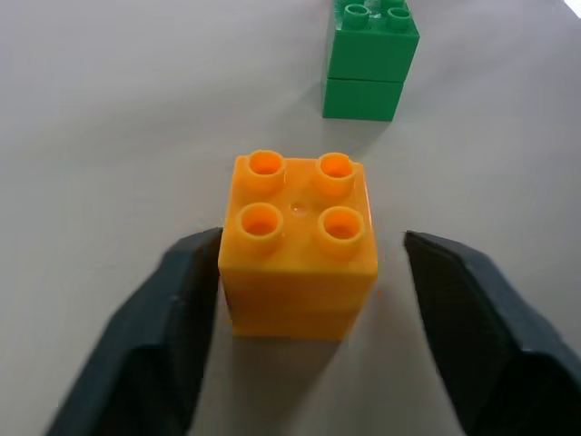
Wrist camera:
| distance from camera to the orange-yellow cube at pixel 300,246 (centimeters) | 7.8 |
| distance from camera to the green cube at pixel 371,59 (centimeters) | 14.1 |
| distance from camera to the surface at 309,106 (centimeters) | 16.9 |
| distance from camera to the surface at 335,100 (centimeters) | 15.5 |
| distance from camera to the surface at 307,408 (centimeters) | 8.8 |
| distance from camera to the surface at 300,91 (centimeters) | 17.5 |
